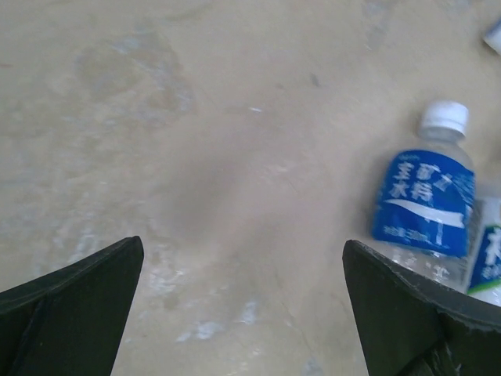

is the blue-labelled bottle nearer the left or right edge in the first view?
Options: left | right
right

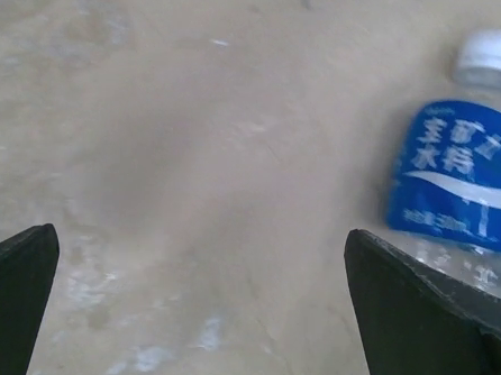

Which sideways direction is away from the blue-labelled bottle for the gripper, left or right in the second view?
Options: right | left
left

